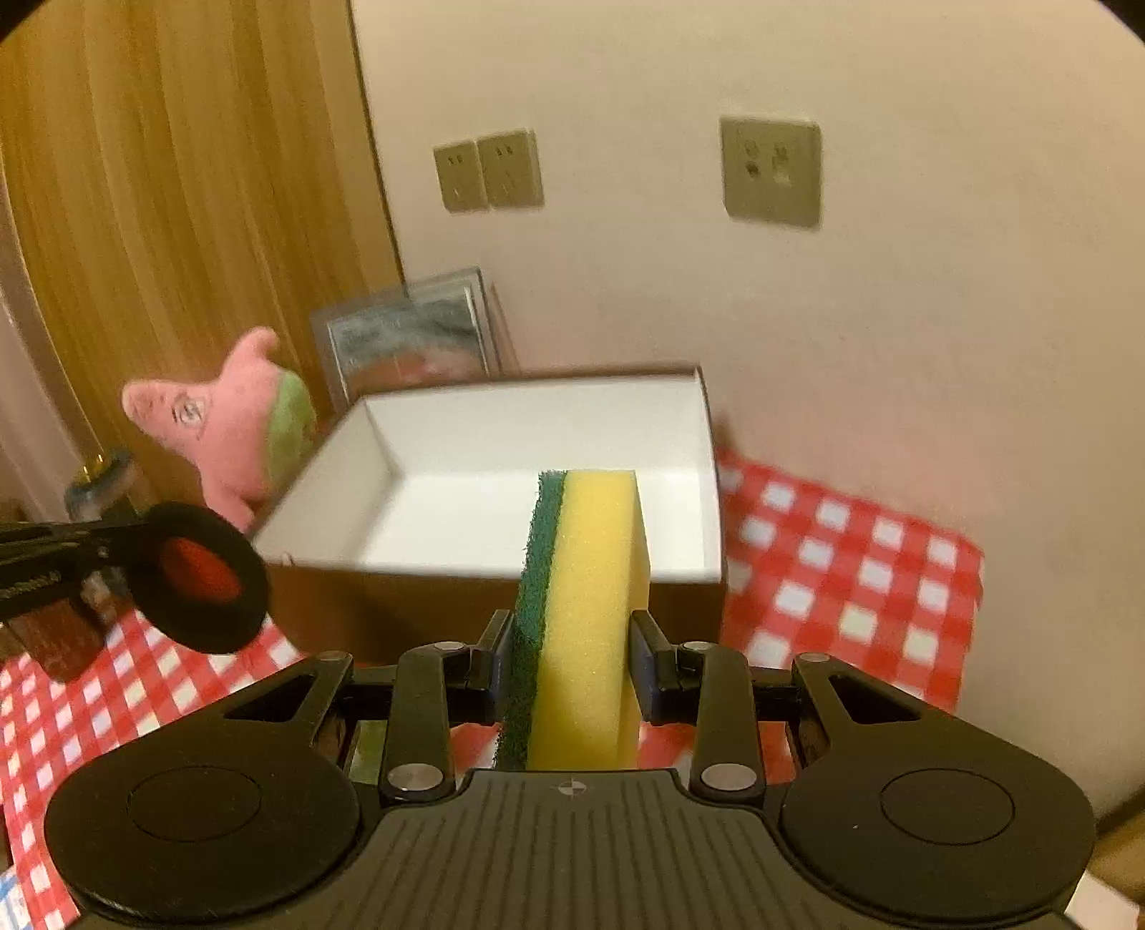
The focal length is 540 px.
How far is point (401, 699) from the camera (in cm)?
7.4
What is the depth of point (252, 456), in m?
0.52
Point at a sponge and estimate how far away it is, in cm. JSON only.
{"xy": [570, 715], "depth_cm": 11.2}
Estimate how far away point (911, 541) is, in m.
0.40
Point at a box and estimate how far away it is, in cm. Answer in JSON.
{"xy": [391, 547], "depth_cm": 49.4}
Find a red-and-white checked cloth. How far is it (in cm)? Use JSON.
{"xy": [144, 679], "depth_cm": 38.2}
